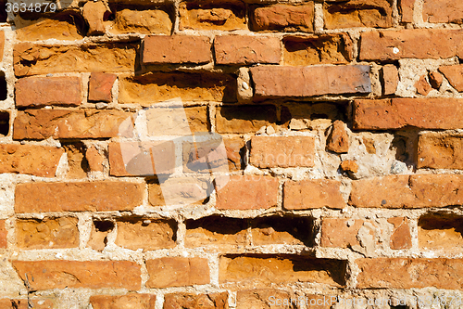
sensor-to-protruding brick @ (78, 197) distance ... 74 cm
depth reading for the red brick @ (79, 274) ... 74 cm
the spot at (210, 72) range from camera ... 75 cm
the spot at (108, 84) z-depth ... 75 cm
